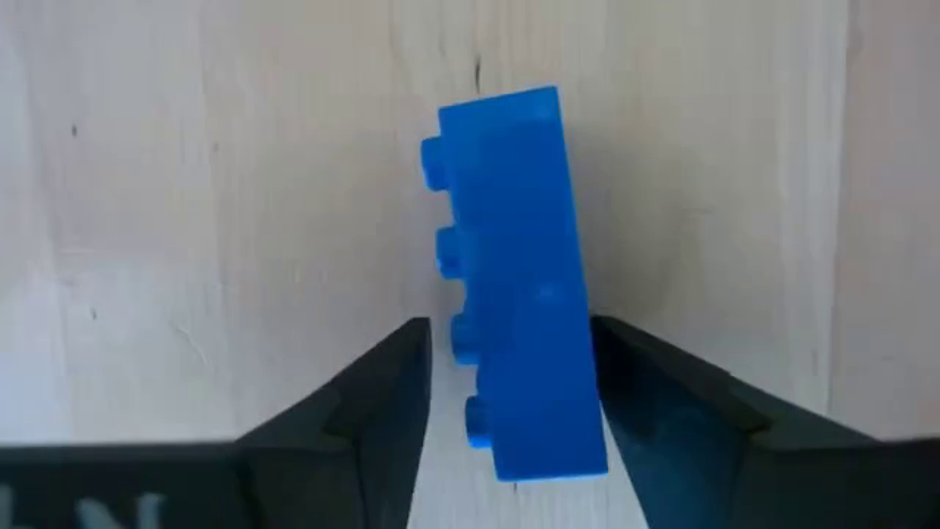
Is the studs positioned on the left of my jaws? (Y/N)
Y.
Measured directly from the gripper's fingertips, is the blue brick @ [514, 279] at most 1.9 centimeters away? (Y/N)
N.
